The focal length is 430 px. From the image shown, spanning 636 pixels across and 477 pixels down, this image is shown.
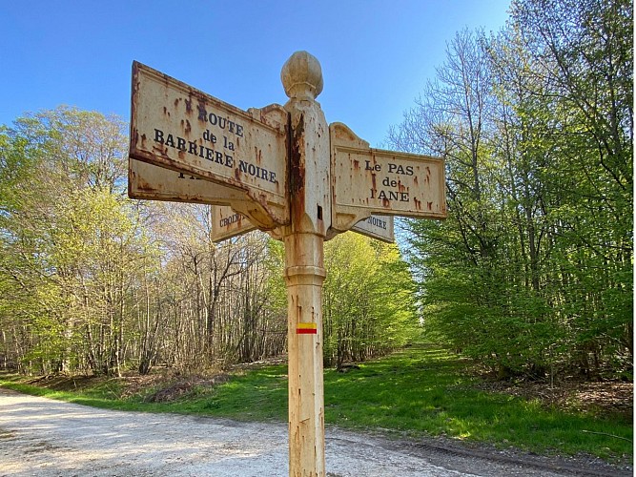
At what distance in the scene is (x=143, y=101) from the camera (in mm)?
1589

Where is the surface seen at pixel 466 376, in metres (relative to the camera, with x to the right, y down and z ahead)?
(4.01, 3.71, 11.64)

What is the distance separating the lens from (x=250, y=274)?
21219 mm

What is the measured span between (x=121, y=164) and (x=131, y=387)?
10.8 metres

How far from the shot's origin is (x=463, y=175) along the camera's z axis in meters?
11.6

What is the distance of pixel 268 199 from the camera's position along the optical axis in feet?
6.48

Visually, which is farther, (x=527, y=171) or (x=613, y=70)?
(x=527, y=171)

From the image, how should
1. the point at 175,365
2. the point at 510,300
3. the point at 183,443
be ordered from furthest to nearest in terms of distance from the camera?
the point at 175,365 → the point at 510,300 → the point at 183,443

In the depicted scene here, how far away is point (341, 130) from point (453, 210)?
9496 millimetres

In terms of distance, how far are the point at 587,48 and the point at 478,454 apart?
22.4 feet

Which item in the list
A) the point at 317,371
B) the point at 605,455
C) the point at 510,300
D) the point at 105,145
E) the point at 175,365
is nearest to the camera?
the point at 317,371

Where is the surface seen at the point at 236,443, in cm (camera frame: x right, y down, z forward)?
(-123, 310, 655)

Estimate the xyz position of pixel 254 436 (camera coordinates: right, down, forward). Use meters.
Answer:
(-1.05, 3.24, 7.07)

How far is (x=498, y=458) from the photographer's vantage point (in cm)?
553

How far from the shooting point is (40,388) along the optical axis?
16.6 m

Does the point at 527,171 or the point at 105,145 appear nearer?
the point at 527,171

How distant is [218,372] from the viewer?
15938 mm

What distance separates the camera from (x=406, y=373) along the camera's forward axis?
45.1 feet

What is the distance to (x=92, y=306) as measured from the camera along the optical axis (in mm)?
16812

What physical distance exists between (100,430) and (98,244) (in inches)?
407

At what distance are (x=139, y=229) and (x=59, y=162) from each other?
4947 mm

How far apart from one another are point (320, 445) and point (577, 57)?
832cm

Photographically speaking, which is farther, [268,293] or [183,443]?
[268,293]
